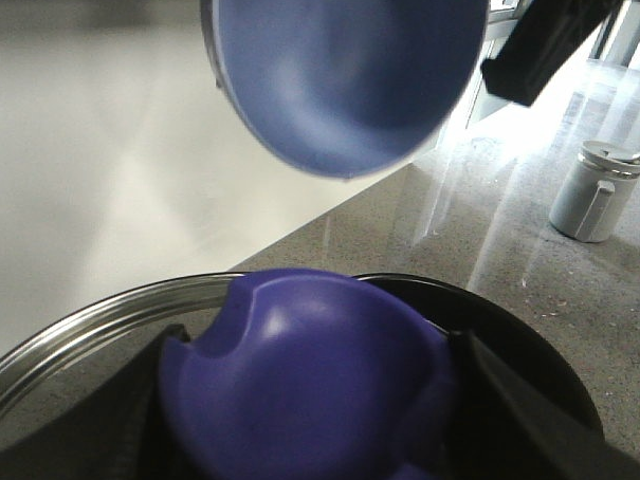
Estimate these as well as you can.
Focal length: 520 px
- Quick sanity check: the spot at [438, 440] more than 200 millimetres out from the camera? Return a boolean.
= False
- How far does the spot at [81, 90] lie from the point of view of this shot in mm? Digits only.
= 322
- Camera-to-spot at [71, 172] range in mm? Digits only.
= 344
- which one closer to camera, the spot at [95, 447] or the spot at [277, 219]?
= spot at [95, 447]
- Estimate how far from the lens the spot at [83, 477] is. I need it in mm. Digits only.
= 62
